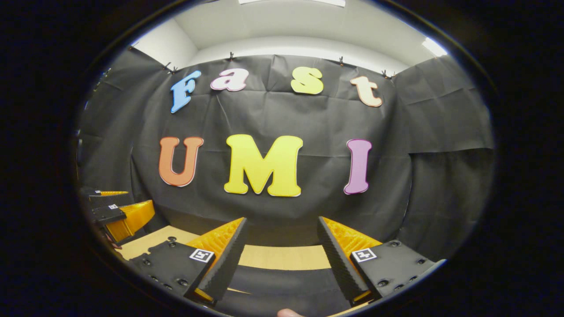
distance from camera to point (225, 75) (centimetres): 61.9
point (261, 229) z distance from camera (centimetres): 60.3
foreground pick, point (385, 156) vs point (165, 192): point (165, 192)
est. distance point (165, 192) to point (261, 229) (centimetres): 54.6
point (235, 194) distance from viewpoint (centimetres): 57.9
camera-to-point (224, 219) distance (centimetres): 56.3
